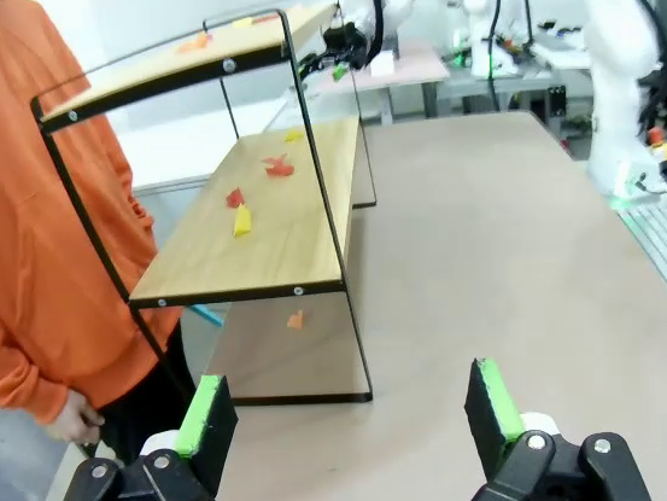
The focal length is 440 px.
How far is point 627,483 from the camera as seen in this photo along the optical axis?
71mm

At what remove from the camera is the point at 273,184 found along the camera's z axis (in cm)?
50.9

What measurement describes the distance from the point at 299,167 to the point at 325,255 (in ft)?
0.666

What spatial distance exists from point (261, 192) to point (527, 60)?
2.075 metres

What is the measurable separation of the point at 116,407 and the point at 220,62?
0.626 meters

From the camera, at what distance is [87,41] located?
58.99 inches

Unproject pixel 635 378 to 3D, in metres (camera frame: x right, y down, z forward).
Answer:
(0.317, 0.133, 0.367)

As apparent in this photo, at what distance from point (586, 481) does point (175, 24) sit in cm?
278.1

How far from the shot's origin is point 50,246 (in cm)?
49.0

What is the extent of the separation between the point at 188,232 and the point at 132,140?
50.86 inches

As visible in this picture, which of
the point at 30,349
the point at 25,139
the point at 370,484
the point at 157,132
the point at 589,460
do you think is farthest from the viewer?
the point at 157,132

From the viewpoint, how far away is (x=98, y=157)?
0.620m

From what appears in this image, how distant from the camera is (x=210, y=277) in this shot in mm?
372

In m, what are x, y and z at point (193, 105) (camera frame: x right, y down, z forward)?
(-0.814, -0.849, 2.372)

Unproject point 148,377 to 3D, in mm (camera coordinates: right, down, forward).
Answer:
(-317, 220, 687)

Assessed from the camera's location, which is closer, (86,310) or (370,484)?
(370,484)

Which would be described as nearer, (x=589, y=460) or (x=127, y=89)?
(x=589, y=460)

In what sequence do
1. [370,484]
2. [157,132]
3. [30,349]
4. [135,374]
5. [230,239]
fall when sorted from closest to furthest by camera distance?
[370,484] → [230,239] → [30,349] → [135,374] → [157,132]

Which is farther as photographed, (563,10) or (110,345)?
(563,10)

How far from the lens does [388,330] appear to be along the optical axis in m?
0.505

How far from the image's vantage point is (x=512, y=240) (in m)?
0.596

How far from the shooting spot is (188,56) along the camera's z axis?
10.61 inches

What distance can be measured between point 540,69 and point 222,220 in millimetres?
2020
